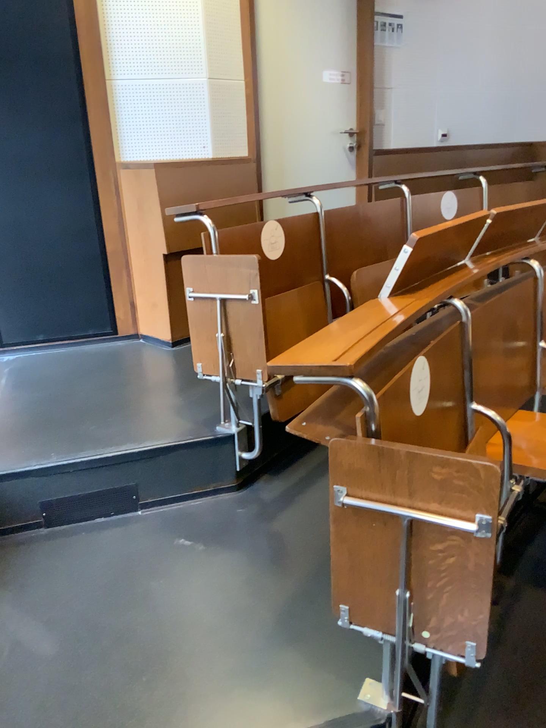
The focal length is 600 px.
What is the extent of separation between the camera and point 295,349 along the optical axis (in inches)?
47.2

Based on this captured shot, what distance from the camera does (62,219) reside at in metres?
2.92

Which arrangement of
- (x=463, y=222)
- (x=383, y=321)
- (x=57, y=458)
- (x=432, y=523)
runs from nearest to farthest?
(x=432, y=523), (x=383, y=321), (x=463, y=222), (x=57, y=458)

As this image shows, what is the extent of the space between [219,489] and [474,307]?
1.07m

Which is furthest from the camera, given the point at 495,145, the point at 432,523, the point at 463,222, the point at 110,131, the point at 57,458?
the point at 495,145

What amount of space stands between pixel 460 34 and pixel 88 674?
4.30m

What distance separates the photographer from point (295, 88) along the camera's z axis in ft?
11.2

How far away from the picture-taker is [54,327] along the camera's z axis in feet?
10.1

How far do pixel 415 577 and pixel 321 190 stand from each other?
2.94 metres

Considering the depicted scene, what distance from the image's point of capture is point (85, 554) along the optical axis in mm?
1843

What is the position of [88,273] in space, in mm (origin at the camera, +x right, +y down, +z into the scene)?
(-926, -419, 3043)

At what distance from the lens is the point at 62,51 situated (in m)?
2.71

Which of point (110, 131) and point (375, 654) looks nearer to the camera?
point (375, 654)

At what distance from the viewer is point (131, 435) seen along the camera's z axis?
6.88ft

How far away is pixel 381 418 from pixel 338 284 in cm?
113

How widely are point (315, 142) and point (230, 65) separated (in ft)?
2.55

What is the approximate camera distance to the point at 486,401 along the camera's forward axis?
192 centimetres

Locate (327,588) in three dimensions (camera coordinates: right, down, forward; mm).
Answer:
(151, 635, 1647)

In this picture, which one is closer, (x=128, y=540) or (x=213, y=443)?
(x=128, y=540)

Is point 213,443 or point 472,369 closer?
point 472,369

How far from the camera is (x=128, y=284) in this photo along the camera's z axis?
10.1 ft

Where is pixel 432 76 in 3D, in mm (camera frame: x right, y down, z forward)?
(1070, -1861, 4023)

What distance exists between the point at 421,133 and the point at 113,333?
2.47m
